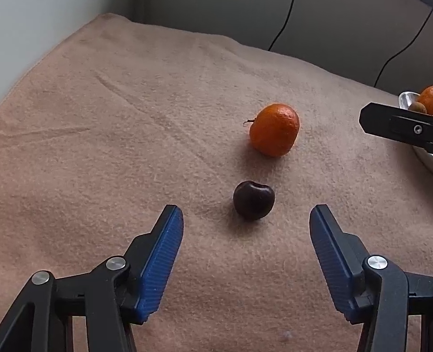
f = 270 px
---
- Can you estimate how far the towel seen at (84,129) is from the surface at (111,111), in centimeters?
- 2.8 cm
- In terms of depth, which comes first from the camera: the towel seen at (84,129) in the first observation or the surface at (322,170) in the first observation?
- The towel seen at (84,129) in the first observation
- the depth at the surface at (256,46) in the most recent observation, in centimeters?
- 44.1 cm
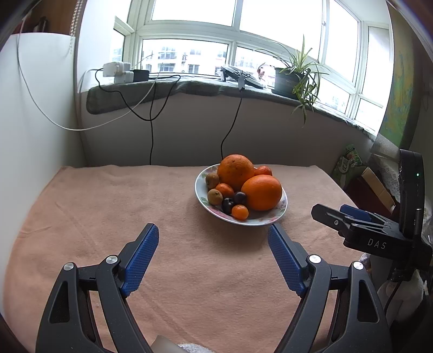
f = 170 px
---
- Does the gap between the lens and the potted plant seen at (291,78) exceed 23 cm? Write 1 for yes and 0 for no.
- 1
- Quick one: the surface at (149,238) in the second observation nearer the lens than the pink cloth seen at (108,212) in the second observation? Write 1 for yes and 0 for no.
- 1
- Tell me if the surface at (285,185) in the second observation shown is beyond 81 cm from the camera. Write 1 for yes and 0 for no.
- 0
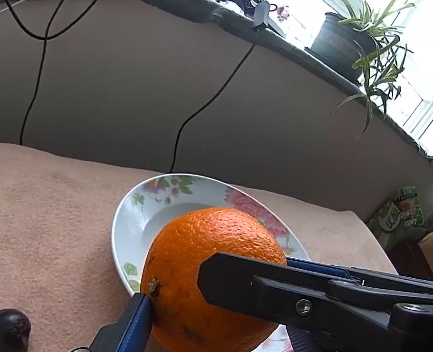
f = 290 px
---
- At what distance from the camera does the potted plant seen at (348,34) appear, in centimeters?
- 48.3 cm
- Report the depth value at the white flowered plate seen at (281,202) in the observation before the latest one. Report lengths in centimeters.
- 29.6 cm
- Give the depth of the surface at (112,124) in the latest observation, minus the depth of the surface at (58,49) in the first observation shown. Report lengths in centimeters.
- 17.7 cm
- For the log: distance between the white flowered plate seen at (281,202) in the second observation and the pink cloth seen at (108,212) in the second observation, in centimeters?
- 32.3 cm
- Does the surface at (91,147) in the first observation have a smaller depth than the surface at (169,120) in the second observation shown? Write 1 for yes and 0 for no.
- 1
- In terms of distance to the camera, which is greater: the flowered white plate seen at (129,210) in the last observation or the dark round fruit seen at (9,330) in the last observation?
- The flowered white plate
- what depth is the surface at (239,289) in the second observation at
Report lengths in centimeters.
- 18.0 cm
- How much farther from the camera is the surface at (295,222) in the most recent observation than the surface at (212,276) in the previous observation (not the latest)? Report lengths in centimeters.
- 17.4 cm
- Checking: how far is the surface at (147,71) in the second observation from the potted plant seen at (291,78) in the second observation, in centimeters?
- 51.0 cm
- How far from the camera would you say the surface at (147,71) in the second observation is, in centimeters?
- 43.0 cm
